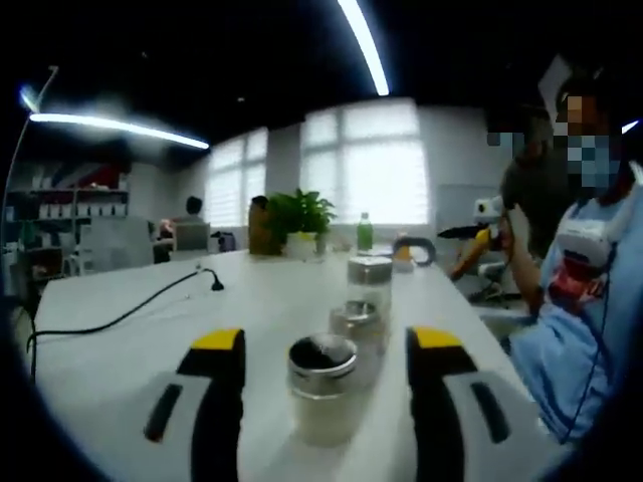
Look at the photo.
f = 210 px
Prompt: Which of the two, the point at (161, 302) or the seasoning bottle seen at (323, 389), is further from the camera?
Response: The point at (161, 302)

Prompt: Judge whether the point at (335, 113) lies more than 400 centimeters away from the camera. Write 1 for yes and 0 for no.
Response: 0

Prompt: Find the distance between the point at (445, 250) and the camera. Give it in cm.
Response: 204 centimeters

